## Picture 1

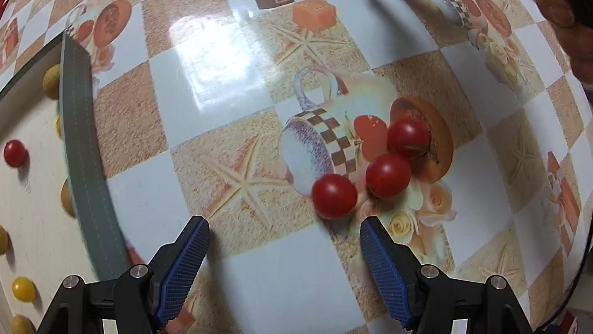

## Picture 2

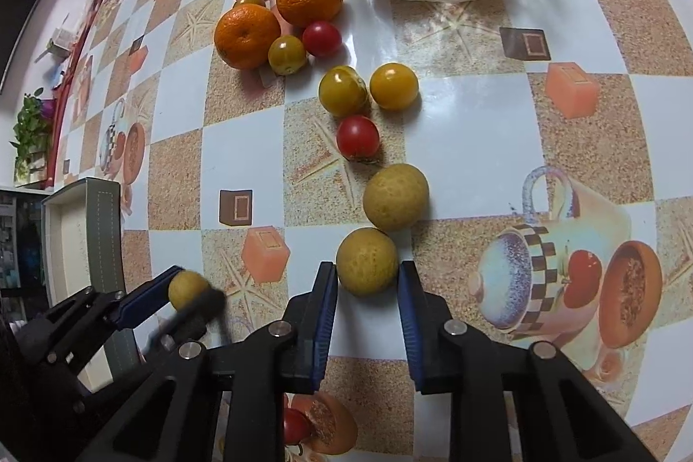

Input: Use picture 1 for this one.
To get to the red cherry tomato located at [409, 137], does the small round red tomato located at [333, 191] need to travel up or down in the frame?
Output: up
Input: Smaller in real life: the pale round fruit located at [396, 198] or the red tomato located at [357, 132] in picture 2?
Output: the red tomato
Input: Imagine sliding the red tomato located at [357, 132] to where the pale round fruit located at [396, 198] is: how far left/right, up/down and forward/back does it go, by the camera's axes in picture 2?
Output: right: 14 mm, down: 27 mm, back: 13 mm
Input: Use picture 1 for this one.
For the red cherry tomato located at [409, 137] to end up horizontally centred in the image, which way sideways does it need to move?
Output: left
